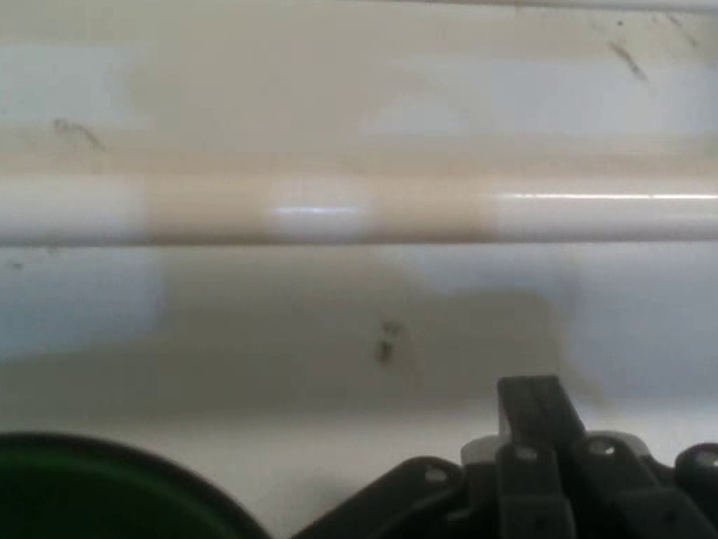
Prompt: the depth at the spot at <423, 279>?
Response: Looks like 29.8 cm.

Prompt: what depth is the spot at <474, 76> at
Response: It's roughly 33.8 cm from the lens.

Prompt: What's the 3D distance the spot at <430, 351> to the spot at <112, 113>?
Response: Straight line: 14.3 cm.

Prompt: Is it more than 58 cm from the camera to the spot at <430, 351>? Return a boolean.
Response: false

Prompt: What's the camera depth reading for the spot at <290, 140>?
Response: It's about 31.5 cm away.

